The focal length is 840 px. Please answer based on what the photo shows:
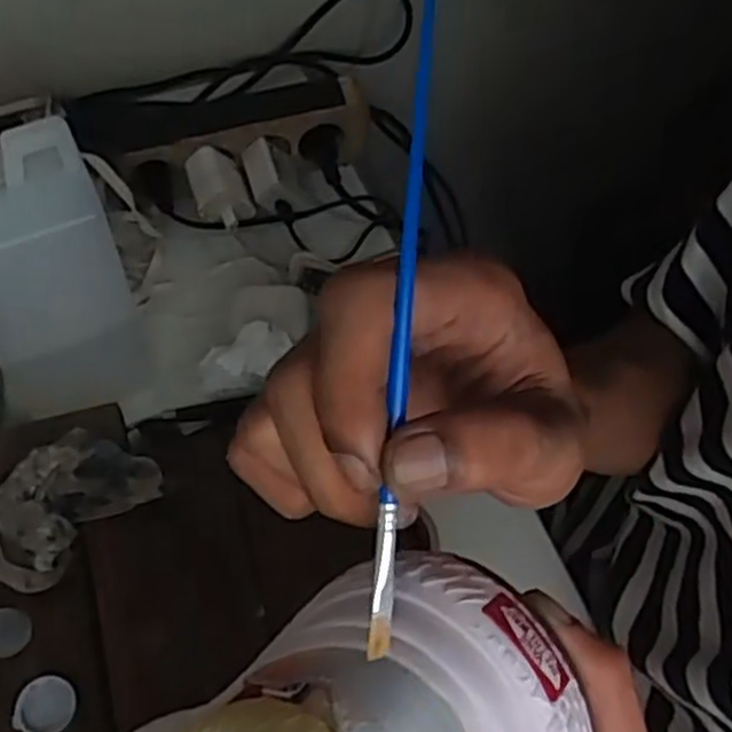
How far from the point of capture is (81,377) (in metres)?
0.536

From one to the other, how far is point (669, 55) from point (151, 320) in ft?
2.662

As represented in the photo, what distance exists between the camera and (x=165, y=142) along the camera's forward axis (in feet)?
2.102

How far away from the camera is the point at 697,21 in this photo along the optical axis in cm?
108.0

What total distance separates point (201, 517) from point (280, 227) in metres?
0.255

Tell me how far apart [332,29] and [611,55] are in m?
0.436

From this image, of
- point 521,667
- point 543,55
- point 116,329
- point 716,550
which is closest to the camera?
point 521,667

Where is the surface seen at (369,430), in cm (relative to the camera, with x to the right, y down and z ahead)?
(0.1, 1.5, 19.6)

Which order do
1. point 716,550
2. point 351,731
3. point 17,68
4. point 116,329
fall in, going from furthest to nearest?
point 17,68
point 116,329
point 716,550
point 351,731

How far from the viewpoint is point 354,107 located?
0.671m

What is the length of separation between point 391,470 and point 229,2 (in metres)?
0.660

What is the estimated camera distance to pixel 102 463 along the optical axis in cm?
49.0

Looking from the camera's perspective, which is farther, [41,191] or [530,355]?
[41,191]

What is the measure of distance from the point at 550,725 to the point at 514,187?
3.351ft

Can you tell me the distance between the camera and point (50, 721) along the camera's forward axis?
0.420 meters

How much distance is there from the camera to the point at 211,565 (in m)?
0.479

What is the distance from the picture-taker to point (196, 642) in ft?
1.499

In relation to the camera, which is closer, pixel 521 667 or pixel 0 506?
pixel 521 667

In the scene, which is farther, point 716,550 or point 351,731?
point 716,550

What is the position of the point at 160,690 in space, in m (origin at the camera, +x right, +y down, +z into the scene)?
(-0.110, 0.174, 0.441)

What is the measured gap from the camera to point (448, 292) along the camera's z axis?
213 millimetres

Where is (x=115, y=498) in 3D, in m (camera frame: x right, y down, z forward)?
(-0.146, 0.078, 0.487)

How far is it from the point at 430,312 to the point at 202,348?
41.6 centimetres
